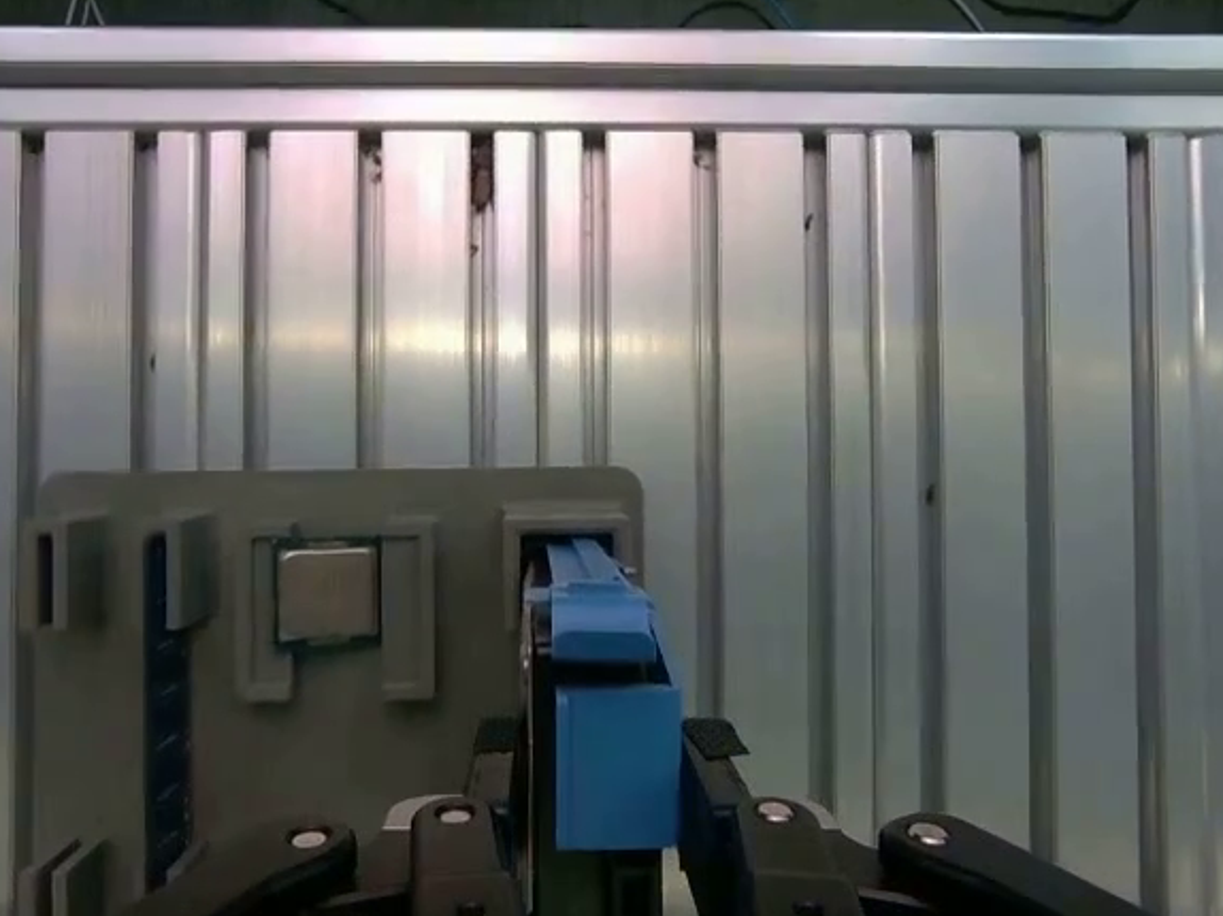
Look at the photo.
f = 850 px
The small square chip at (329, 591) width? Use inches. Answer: Close to 1.3 in.
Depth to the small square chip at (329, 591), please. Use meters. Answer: Roughly 0.279 m.
